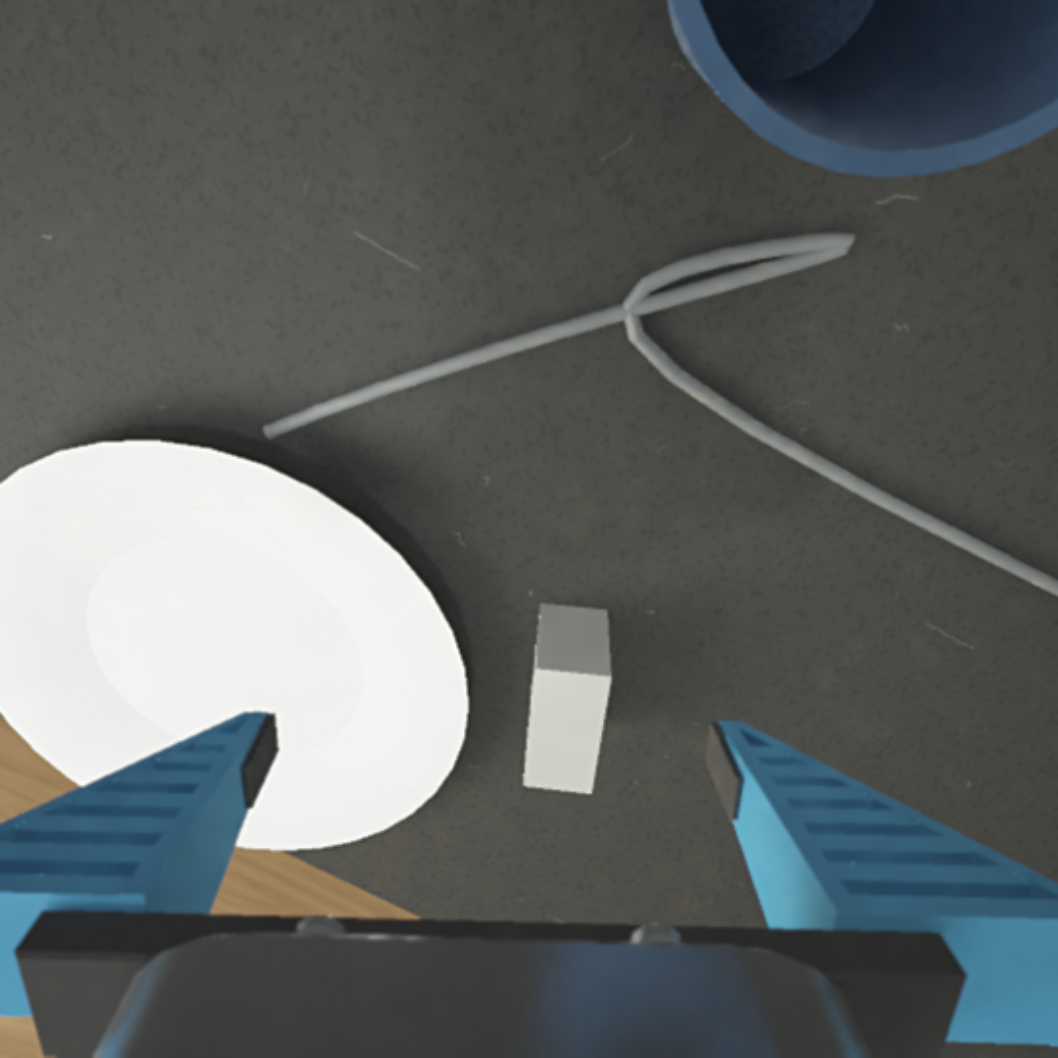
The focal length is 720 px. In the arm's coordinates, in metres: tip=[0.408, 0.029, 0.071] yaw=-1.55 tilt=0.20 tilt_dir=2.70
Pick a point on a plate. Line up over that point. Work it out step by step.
Plate: at (208, 627)
Where the gripper would land: (530, 464)
Error right in the image ~ -0.111 m
Error up in the image ~ -0.069 m
Image right, in the arm's axes = (cos(yaw), sin(yaw)) = (cos(-1.55), sin(-1.55)) = (0.021, -1.000)
Image up, in the arm's axes = (-sin(yaw), cos(yaw)) = (1.000, 0.021)
Move = error right * image right + error up * image up = -0.111 * (0.021, -1.000) + (-0.069) * (1.000, 0.021) = (-0.071, 0.110) m
Target = tip + move = (0.408, 0.029) + (-0.071, 0.110) = (0.337, 0.139) m
Distance to move = sqrt((-0.071)**2 + 0.110**2) = 0.131 m
Lined up before moving (within 0.02 m)? 0.131 >= 0.02, so no
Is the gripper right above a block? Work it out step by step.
Block: at (567, 698)
Where the gripper would land: (530, 464)
Error right in the image ~ 0.015 m
Error up in the image ~ -0.061 m
Image right, in the arm's axes = (cos(yaw), sin(yaw)) = (cos(-1.55), sin(-1.55)) = (0.021, -1.000)
Image up, in the arm's axes = (-sin(yaw), cos(yaw)) = (1.000, 0.021)
Move = error right * image right + error up * image up = 0.015 * (0.021, -1.000) + (-0.061) * (1.000, 0.021) = (-0.061, -0.016) m
Target = tip + move = (0.408, 0.029) + (-0.061, -0.016) = (0.347, 0.013) m
Distance to move = sqrt((-0.061)**2 + (-0.016)**2) = 0.063 m
Lined up (within 0.02 m)? 0.063 >= 0.02, so no
